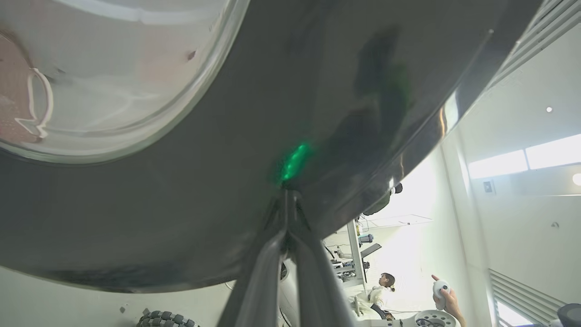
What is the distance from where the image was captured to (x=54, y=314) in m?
0.423

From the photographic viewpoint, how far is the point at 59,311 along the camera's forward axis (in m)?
0.433

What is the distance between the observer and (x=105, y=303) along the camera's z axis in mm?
535

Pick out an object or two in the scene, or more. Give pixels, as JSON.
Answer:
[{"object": "glass bowl", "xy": [114, 68]}]

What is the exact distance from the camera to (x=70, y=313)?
450mm
